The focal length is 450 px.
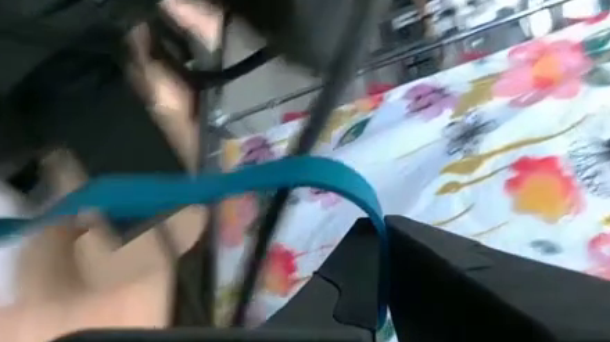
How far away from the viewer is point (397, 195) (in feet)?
4.21

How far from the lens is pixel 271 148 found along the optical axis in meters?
1.59

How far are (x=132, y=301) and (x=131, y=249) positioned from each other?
0.06 m

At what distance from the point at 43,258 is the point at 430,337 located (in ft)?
1.19

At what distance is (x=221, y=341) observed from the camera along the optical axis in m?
0.04

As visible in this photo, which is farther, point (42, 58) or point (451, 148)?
point (451, 148)

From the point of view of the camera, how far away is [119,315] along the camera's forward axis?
0.41 meters

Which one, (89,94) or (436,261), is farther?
(89,94)

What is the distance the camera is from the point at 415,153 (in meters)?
1.31

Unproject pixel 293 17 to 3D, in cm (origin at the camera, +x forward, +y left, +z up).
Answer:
(12.2, 0.3, 4.2)

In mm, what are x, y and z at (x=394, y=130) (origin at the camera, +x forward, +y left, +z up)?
(1377, -280, 125)

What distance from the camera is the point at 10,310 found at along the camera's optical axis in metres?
0.32

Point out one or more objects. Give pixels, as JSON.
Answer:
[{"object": "blue rubber band", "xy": [168, 198]}]

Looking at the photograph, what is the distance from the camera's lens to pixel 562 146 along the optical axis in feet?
3.76

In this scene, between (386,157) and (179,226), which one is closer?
(179,226)

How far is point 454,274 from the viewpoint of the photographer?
0.212 feet

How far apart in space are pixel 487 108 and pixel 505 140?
0.12 metres

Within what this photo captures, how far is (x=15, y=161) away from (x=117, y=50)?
49 millimetres
